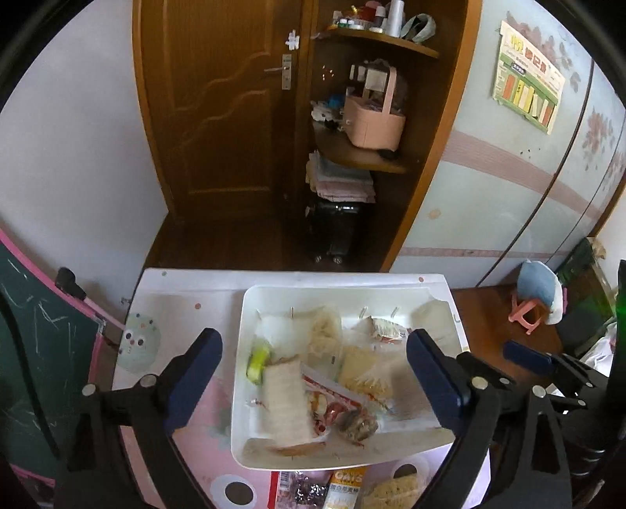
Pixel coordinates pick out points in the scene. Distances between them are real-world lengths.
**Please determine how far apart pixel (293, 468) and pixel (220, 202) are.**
1.498 meters.

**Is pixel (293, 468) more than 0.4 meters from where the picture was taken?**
No.

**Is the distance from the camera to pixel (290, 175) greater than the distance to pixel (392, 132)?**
Yes.

